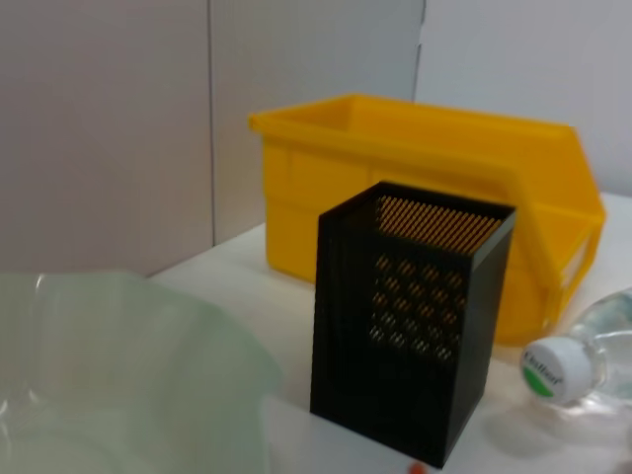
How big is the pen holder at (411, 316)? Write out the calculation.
Actual size: about 12.6 cm
Edges: (377, 440), (422, 190)
Size in pixels = sqrt((422 - 377)^2 + (440 - 190)^2) = 254 px
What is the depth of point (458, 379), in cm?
26.1
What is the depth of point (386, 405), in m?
0.280
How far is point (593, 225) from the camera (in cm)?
41.4
